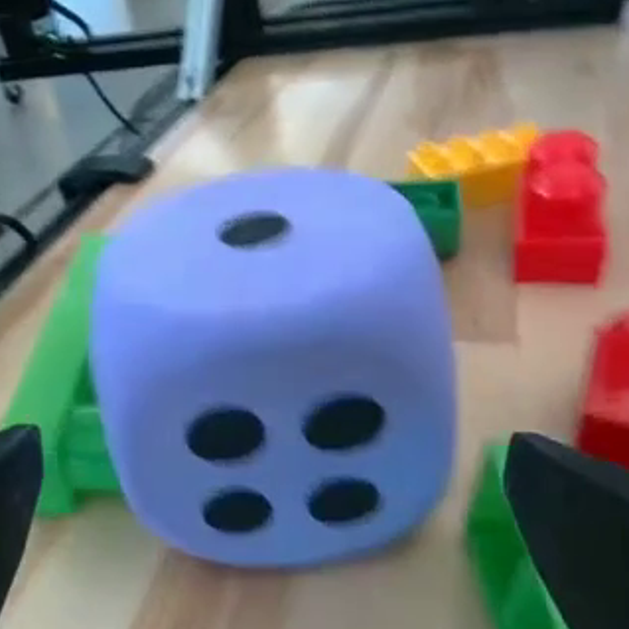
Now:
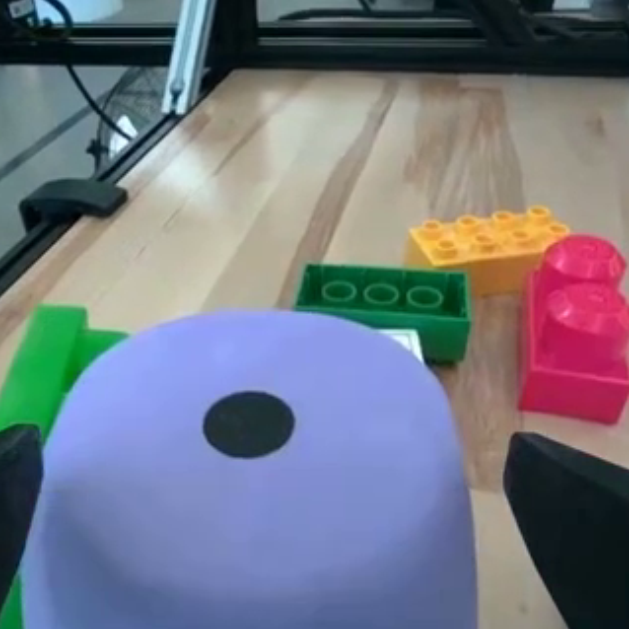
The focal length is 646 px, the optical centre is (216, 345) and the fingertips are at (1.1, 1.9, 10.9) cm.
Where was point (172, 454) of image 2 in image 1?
[196, 253]
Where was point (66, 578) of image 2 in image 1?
[127, 347]
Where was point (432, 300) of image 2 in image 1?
[430, 204]
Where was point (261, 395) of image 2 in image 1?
[262, 211]
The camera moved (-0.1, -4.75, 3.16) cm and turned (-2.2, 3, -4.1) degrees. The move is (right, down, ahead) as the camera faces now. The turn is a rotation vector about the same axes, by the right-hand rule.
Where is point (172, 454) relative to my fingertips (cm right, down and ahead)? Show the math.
In image 1: (196, 253)
Lens distortion: small
Corrected for the turn = (196, 253) rotated by (2.2, -3, 4.1) degrees = (169, 225)
Shift in y = 225 - 454 = -229 px
Pixels from centre = 225 - 345 = -120 px
Depth = (focal length × move down - pixels from centre × move ahead) / shift = (646 × (-4.75) - (-120) × 3.16) / (-229) = (-3068.5 - (-379.2)) / (-229) = -2689.3 / (-229) = 11.7 cm
Right of the camera = (x - centre x) × depth / focal length = (172 - 216) × 11.7 / 646 = -0.8 cm
Down from the camera = (y - centre y) × depth / focal length = (454 - 345) × 11.7 / 646 = 2.0 cm
Offset = (right, down, depth) - fingertips = (-0.8, 2.0, 11.7) - (1.1, 1.9, 10.9) = (-1.9, 0.1, 0.8) cm
Between the fingers? maybe
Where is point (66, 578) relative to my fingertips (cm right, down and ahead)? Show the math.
In image 1: (127, 347)
Lens distortion: small
Corrected for the turn = (127, 347) rotated by (2.2, -3, 4.1) degrees = (93, 314)
Shift in y = 314 - 578 = -264 px
Pixels from centre = 314 - 345 = -31 px
Depth = (focal length × move down - pixels from centre × move ahead) / shift = (646 × (-4.75) - (-31) × 3.16) / (-264) = (-3068.5 - (-97.96)) / (-264) = -2970.54 / (-264) = 11.3 cm
Right of the camera = (x - centre x) × depth / focal length = (66 - 216) × 11.3 / 646 = -2.6 cm
Down from the camera = (y - centre y) × depth / focal length = (578 - 345) × 11.3 / 646 = 4.1 cm
Offset = (right, down, depth) - fingertips = (-2.6, 4.1, 11.3) - (1.1, 1.9, 10.9) = (-3.7, 2.2, 0.4) cm
Between the fingers? no
